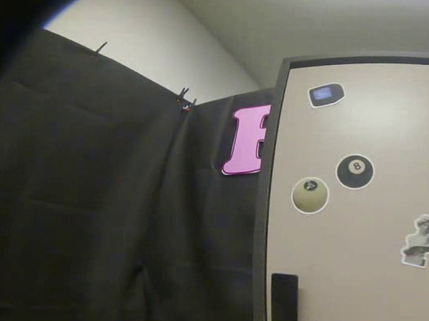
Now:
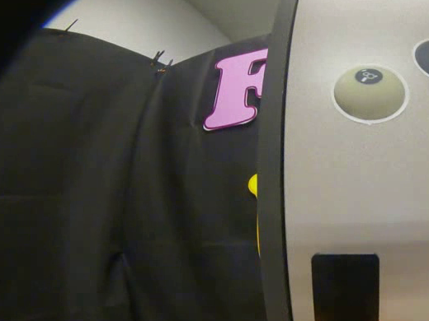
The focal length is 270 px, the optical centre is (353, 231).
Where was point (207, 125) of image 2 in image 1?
[224, 170]
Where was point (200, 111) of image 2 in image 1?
[219, 156]
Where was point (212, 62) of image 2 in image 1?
[230, 111]
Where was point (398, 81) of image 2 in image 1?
[324, 189]
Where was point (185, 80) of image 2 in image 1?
[207, 123]
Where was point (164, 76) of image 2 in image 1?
[189, 115]
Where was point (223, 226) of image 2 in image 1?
[233, 255]
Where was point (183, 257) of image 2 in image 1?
[197, 277]
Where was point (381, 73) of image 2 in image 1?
[317, 183]
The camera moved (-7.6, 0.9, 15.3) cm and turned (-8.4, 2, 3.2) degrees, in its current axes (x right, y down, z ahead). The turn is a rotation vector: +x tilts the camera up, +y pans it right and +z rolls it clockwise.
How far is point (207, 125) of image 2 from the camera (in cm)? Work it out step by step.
In image 1: (224, 170)
Lens distortion: too large to triangulate
Depth by eye ≈ 63.3 cm
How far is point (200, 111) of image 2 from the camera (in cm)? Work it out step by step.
In image 1: (219, 156)
Lens distortion: too large to triangulate
Depth by eye ≈ 63.8 cm
